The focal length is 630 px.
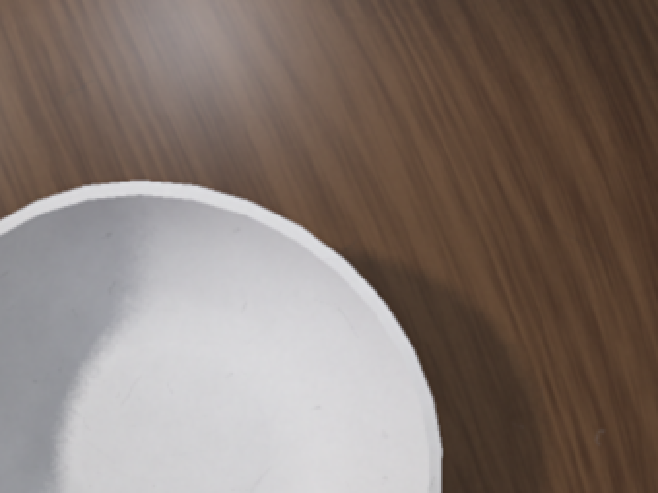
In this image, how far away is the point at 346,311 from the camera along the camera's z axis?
0.149m

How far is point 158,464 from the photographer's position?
0.171 m

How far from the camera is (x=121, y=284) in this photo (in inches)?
6.40

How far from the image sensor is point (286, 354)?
0.169m

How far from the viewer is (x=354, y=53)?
0.582ft

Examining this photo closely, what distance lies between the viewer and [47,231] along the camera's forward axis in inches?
5.54

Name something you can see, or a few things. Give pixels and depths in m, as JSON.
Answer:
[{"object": "bowl", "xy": [150, 429], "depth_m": 0.171}]

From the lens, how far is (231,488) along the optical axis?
0.567ft

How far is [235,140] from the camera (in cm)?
17.5
